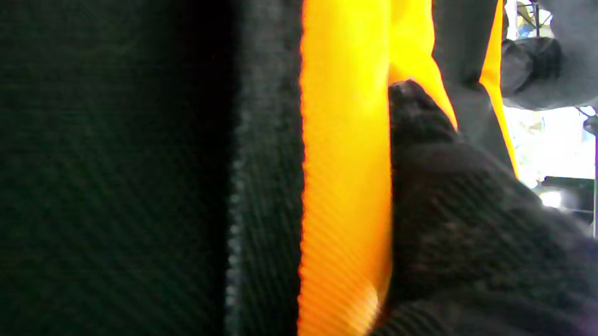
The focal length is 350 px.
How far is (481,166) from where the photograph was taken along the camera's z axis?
0.296 feet

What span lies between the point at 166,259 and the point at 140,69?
0.135 feet

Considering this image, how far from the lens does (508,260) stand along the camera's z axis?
0.264 feet

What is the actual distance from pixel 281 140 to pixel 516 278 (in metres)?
0.057

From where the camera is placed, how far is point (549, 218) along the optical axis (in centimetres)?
8.4

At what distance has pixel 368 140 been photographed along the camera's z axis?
0.275 feet

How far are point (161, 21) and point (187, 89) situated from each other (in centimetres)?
1.6

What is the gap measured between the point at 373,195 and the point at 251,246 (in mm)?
32

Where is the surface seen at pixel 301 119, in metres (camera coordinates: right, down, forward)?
(0.000, -0.011, 0.076)

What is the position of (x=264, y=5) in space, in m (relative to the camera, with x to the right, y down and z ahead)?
(-0.007, -0.034, 0.070)

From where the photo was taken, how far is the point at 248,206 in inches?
2.94

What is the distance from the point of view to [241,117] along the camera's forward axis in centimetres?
7.2

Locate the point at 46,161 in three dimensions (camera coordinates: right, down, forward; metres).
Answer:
(-0.050, -0.001, 0.063)

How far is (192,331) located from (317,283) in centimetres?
2.9

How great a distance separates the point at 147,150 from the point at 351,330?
60mm

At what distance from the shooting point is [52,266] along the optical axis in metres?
0.064

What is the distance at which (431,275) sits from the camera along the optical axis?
0.084 m

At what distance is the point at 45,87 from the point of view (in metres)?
0.063
